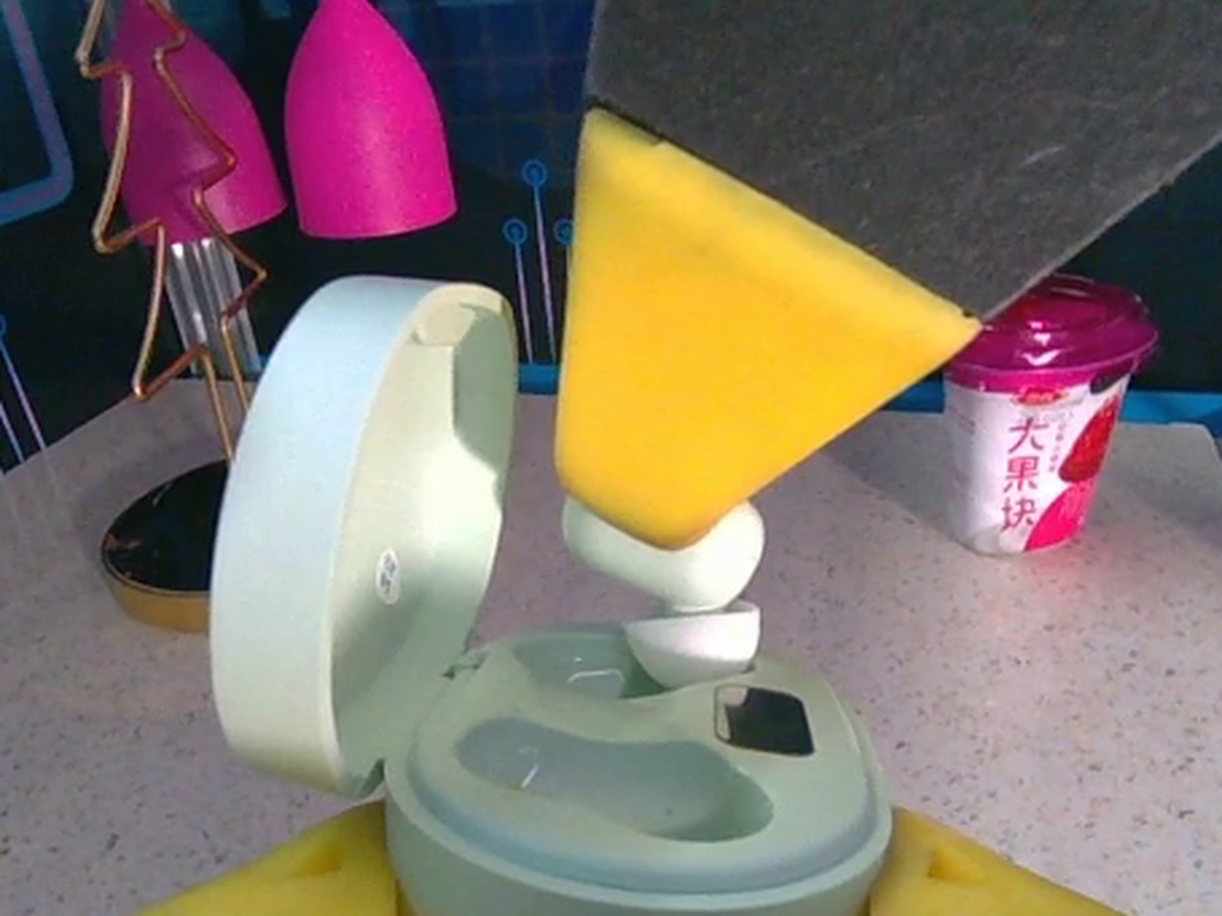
In this shot, the vertical image direction of the pale green charging case near x=635, y=863 with respect to the pink-lidded cup is down.
To reach the pale green charging case near x=635, y=863, the pink-lidded cup would have to move horizontally in the image, toward the left.
Judged by distance to the camera, the pale green charging case near x=635, y=863 versus the pink-lidded cup is closer.
